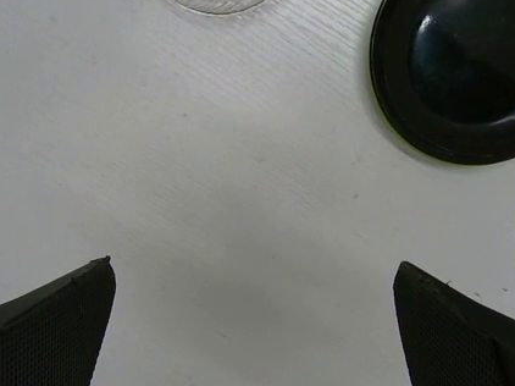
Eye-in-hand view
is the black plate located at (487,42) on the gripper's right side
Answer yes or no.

Yes

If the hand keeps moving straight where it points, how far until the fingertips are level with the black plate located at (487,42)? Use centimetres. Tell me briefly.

Around 21.1 cm to go.

